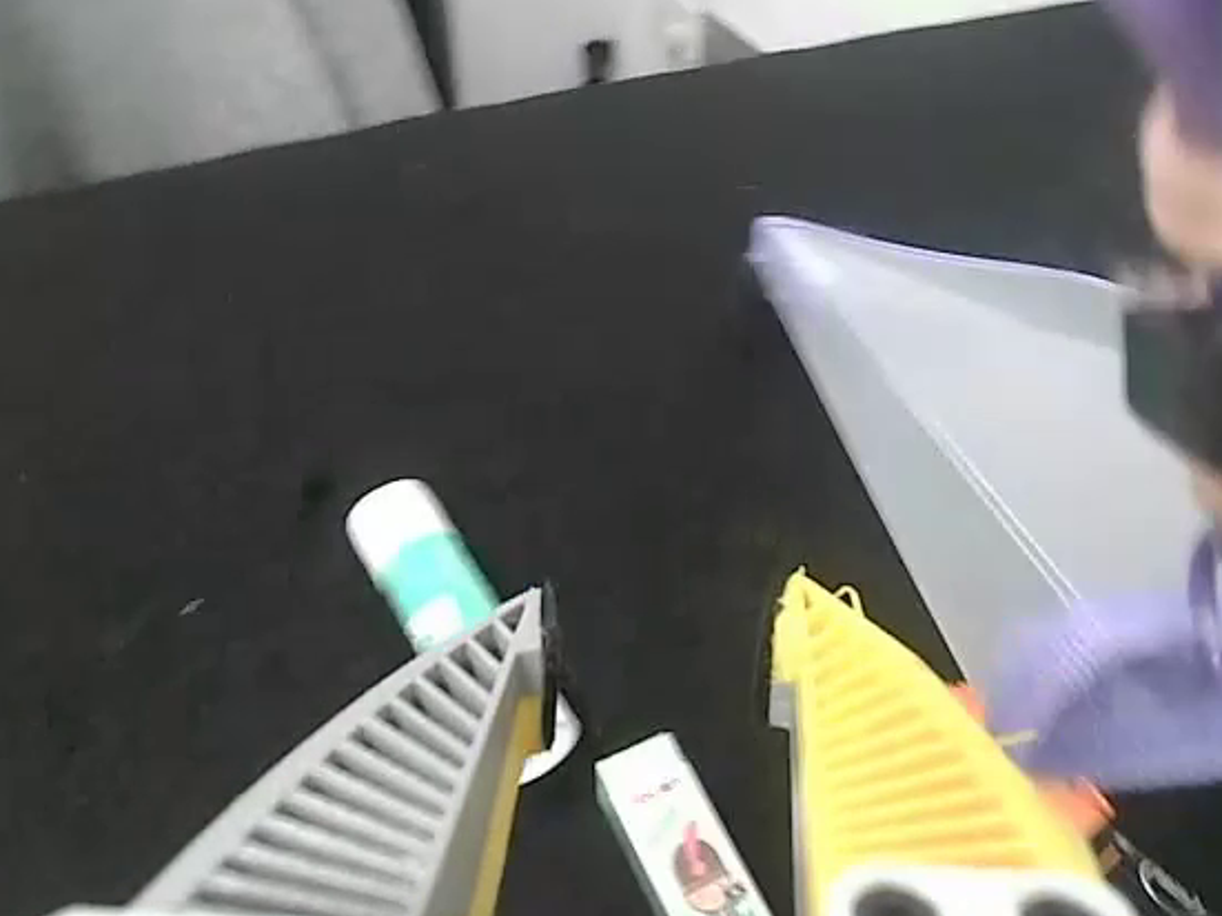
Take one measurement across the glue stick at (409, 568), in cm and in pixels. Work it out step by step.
Real span ~ 2.2 cm
Edge pixels: (378, 587), (459, 538)
Apparent span = sqrt((459 - 378)**2 + (587 - 538)**2) = 95 px
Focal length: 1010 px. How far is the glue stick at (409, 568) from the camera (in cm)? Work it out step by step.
Distance from the camera = focal length * real span / apparent span = 1010 * 2.2 / 95 = 23.4 cm
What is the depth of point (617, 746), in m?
0.224
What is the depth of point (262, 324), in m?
0.334
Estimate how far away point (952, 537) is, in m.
0.264
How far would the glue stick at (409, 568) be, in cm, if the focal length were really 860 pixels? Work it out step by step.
Distance from the camera = focal length * real span / apparent span = 860 * 2.2 / 95 = 19.9 cm
